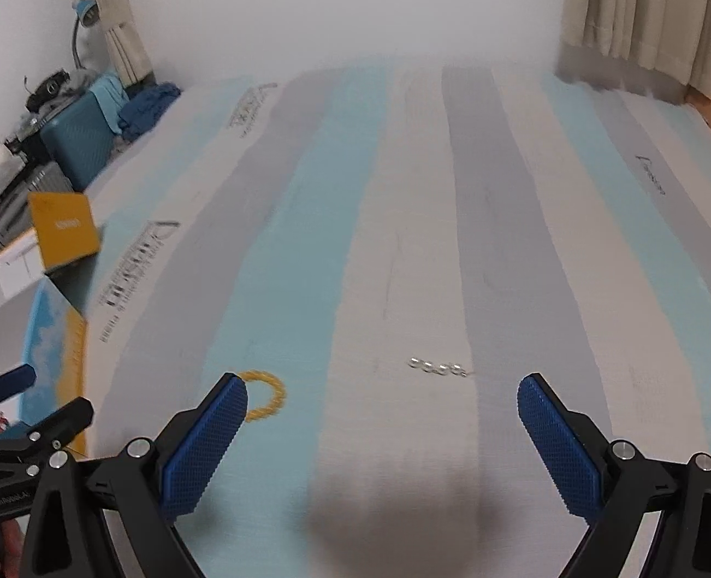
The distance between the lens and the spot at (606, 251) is 390 millimeters.
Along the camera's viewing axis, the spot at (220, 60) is 895 millimeters out.
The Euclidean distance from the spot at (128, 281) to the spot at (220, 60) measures 883 millimeters.
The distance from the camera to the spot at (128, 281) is 463 millimeters.
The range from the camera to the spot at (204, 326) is 389 millimeters.
